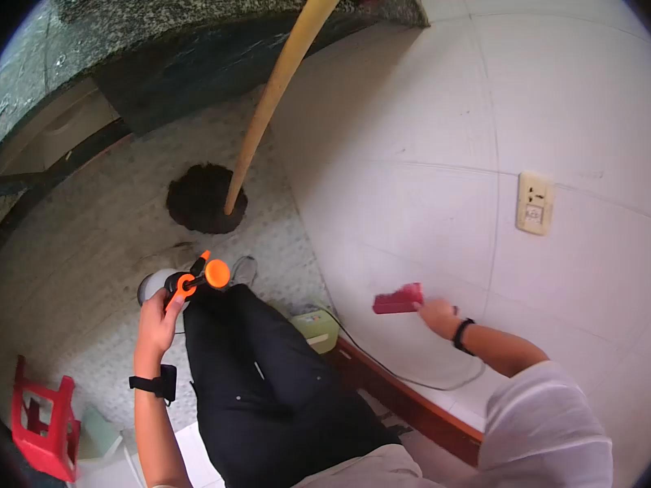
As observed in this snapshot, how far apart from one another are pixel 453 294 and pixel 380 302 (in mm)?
285

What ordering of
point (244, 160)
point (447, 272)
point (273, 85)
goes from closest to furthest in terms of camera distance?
point (273, 85) → point (244, 160) → point (447, 272)

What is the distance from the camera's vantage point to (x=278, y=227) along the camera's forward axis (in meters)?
1.10

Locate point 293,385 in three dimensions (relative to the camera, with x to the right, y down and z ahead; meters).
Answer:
(-0.077, 0.330, 0.514)

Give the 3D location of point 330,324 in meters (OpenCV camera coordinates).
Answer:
(0.020, 0.365, 1.094)

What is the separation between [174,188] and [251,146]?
0.51 meters

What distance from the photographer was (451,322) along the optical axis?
53.1 centimetres

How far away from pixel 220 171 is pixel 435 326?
2.778 feet

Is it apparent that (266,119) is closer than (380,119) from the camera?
Yes

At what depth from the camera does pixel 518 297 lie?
0.42 m

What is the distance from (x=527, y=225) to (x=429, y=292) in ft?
1.27

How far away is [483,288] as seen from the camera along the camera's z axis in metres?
0.51

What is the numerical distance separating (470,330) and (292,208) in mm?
887

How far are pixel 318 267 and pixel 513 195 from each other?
1.00 meters

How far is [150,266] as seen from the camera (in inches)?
30.35

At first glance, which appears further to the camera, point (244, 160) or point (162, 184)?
point (162, 184)

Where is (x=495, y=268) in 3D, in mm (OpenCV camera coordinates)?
(379, 54, 464)

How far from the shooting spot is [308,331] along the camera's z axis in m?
1.07

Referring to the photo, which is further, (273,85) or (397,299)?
(397,299)

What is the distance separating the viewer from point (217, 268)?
0.36 meters

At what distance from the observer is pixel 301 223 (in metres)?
1.15

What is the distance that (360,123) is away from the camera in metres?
0.59

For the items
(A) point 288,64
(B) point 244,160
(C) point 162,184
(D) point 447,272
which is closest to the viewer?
(A) point 288,64
